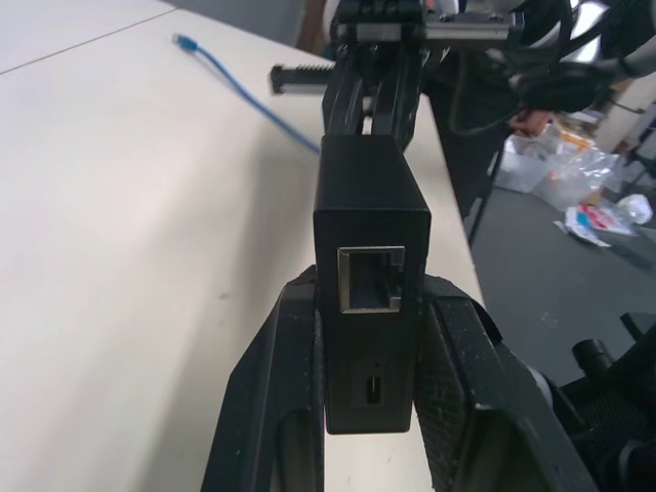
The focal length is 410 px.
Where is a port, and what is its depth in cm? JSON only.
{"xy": [370, 271], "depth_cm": 7.2}
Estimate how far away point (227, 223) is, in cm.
25.1
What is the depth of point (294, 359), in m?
0.063
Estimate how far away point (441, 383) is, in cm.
6.7
